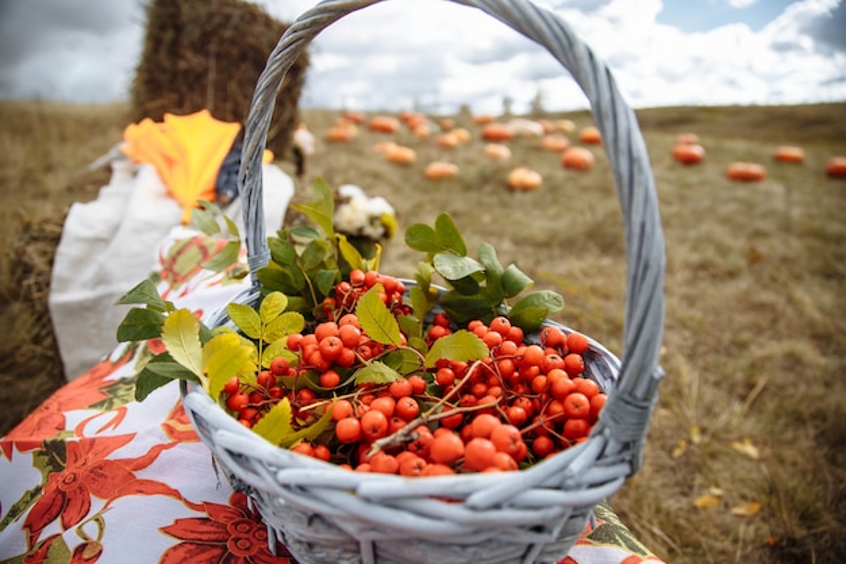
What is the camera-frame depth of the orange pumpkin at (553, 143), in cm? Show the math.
Opposite edges: (540, 142), (570, 144)
Actual size parallel to the image plane ≈ 25.3 cm
Size in pixels = √((570 - 540)² + (144 - 142)²) = 30 px
Focal length ≈ 540 px
Distance = focal length · actual size / size in pixels = 540 · 25.3 / 30 = 455.4 cm
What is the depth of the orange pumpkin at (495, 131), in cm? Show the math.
Opposite edges: (481, 133), (513, 133)
Actual size parallel to the image plane ≈ 29.5 cm
Size in pixels = 513 - 481 = 32 px
Distance = focal length · actual size / size in pixels = 540 · 29.5 / 32 = 497.8 cm
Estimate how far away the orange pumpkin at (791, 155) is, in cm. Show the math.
Opposite edges: (774, 153), (805, 155)
Actual size parallel to the image plane ≈ 26.7 cm
Size in pixels = √((805 - 774)² + (155 - 153)²) = 31 px
Distance = focal length · actual size / size in pixels = 540 · 26.7 / 31 = 465.1 cm
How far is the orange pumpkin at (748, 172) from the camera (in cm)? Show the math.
Opposite edges: (726, 170), (766, 173)
Actual size parallel to the image plane ≈ 30.6 cm
Size in pixels = √((766 - 726)² + (173 - 170)²) = 40 px
Distance = focal length · actual size / size in pixels = 540 · 30.6 / 40 = 413.1 cm
